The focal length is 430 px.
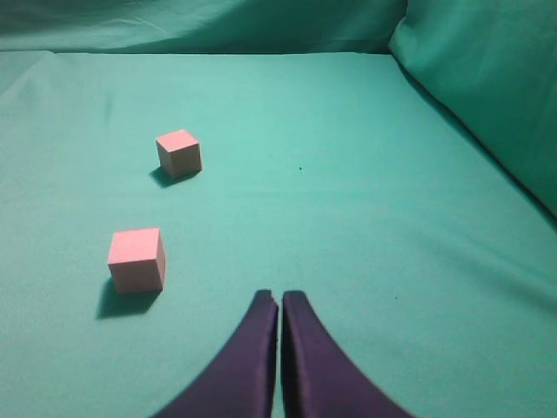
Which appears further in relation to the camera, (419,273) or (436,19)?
(436,19)

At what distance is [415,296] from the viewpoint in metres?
0.252

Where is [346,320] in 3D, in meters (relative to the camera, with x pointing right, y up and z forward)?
(0.037, -0.071, 0.240)

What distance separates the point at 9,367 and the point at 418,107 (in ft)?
1.307

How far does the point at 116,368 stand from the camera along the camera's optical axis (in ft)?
0.717

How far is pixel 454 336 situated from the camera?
0.759ft

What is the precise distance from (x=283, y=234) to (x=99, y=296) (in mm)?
121

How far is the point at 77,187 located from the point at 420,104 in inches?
13.23

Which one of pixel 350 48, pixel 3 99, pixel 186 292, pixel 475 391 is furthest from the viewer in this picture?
pixel 350 48

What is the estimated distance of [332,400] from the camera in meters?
0.067

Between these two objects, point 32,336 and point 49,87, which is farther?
point 49,87

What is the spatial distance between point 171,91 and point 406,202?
294 millimetres

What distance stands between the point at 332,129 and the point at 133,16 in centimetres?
34.0

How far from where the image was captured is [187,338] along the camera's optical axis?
0.761 feet

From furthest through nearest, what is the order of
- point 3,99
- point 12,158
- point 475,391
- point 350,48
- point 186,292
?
point 350,48 > point 3,99 > point 12,158 > point 186,292 > point 475,391

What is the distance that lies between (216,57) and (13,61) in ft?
0.847

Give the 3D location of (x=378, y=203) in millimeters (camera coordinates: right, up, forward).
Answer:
(73, -8, 320)

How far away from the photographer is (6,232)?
301mm

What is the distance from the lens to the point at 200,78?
505mm

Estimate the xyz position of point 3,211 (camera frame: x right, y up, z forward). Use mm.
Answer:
(-206, -13, 319)

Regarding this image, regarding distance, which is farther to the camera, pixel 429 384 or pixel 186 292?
pixel 186 292

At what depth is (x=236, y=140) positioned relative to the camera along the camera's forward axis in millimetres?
394

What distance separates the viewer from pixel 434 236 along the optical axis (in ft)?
0.958
